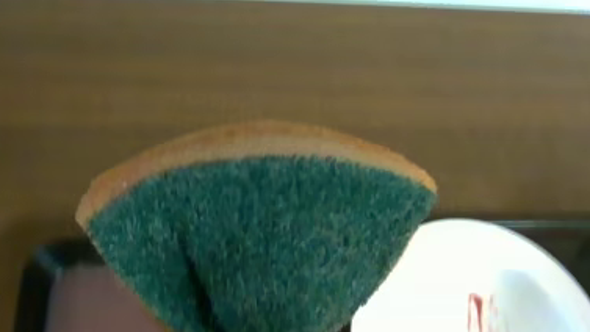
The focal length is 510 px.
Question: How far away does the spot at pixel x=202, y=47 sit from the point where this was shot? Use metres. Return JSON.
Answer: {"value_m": 0.465}

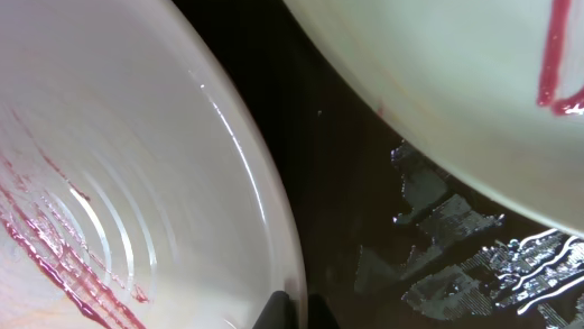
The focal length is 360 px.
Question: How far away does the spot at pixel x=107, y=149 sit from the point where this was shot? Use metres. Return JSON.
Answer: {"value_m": 0.093}

